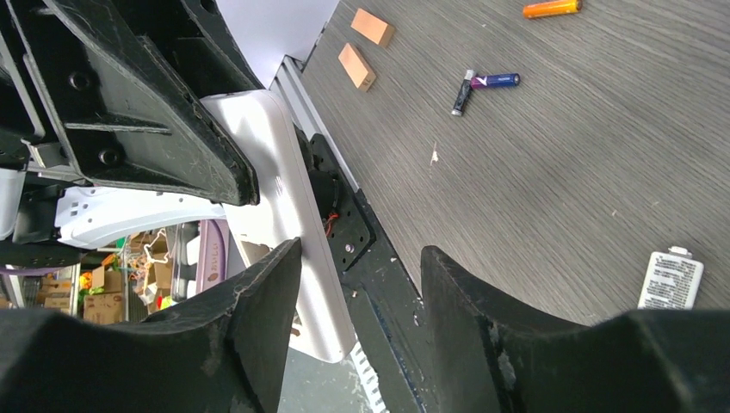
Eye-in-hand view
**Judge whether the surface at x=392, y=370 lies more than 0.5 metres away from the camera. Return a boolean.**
false

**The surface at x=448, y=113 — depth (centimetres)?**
36 centimetres

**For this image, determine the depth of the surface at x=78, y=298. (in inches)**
135 inches

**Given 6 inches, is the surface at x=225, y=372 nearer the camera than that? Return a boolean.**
true

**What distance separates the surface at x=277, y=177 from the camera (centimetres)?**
13 centimetres

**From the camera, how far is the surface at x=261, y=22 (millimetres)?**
597 millimetres

